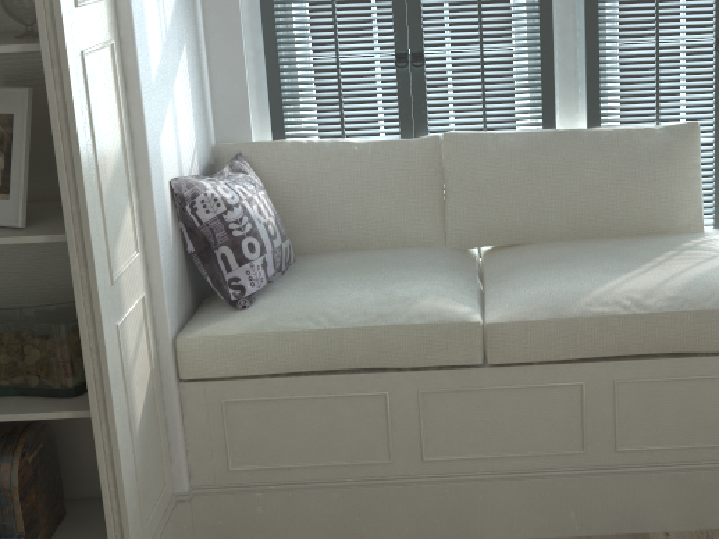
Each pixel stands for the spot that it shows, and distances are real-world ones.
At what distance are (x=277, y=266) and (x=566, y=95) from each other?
1.04m

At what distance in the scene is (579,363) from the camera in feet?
10.2

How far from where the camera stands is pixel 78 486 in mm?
3262

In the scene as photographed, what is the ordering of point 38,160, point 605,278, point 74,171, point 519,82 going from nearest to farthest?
1. point 74,171
2. point 38,160
3. point 605,278
4. point 519,82

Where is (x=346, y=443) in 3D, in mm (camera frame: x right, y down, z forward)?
(-30, 452, 3228)

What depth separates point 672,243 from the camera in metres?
3.50

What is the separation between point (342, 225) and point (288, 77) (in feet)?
1.57

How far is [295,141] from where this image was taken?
3.73m

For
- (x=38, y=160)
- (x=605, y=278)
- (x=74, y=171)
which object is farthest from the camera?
(x=605, y=278)

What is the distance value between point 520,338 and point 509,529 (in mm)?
540

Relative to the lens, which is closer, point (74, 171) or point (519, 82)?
point (74, 171)

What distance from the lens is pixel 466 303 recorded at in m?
3.20

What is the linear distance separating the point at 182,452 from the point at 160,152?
0.77 metres

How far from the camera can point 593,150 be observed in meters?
3.61

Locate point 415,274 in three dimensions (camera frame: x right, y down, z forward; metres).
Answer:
(0.15, 0.01, 3.40)

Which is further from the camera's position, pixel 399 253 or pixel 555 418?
pixel 399 253

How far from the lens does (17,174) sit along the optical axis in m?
2.79

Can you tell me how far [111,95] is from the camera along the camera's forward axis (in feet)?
9.40

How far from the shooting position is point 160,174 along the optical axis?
10.2 ft

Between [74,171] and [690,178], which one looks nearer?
[74,171]

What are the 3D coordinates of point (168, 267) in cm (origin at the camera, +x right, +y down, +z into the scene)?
(-48, -1, 317)

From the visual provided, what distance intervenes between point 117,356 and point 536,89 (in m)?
1.56

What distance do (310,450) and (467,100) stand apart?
3.85ft
